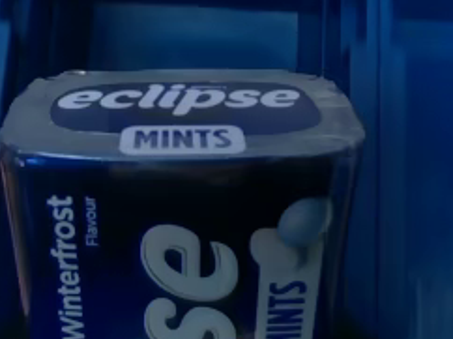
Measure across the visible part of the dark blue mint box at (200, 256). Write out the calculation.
Actual span ≈ 3.5 cm
Opposite edges: (15, 256), (337, 256)
Apparent span = 337 − 15 = 322 px
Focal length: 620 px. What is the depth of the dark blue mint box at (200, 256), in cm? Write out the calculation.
Depth = focal length × actual span ÷ apparent span = 620 × 3.5 ÷ 322 = 6.7 cm
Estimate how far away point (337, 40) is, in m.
0.164
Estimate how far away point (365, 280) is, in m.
0.139
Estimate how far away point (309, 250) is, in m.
0.064
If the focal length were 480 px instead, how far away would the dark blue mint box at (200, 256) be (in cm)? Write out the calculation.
Depth = focal length × actual span ÷ apparent span = 480 × 3.5 ÷ 322 = 5.2 cm
